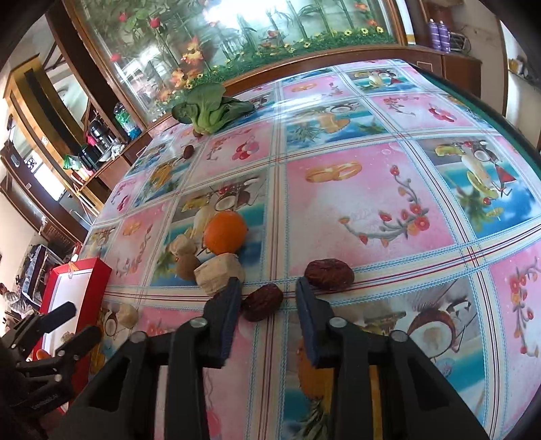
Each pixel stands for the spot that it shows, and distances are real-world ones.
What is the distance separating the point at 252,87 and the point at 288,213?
1.148 metres

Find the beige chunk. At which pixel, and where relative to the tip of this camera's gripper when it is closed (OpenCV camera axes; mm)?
(220, 273), offset (-32, -7, 2)

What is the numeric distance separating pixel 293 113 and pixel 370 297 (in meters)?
0.291

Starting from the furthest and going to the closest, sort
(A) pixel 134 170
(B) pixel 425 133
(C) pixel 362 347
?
1. (A) pixel 134 170
2. (B) pixel 425 133
3. (C) pixel 362 347

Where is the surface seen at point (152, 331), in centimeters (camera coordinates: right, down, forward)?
(-10.2, 9.0, 14.7)

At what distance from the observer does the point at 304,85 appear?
35.7 cm

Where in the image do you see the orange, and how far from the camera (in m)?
(225,232), 0.147 m

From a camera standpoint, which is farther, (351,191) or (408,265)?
(351,191)

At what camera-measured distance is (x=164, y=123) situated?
1139 millimetres

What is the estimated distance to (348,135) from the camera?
0.208 metres

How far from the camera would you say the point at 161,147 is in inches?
18.61

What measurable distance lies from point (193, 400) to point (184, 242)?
0.153m

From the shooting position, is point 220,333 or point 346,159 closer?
point 220,333

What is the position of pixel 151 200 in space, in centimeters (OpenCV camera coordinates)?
(-18.7, -4.5, 29.4)

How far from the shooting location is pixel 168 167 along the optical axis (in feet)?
1.172

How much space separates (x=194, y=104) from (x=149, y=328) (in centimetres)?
37.3

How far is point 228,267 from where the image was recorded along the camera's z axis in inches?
5.29

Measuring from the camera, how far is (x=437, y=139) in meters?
0.155

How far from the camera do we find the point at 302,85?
14.29 inches
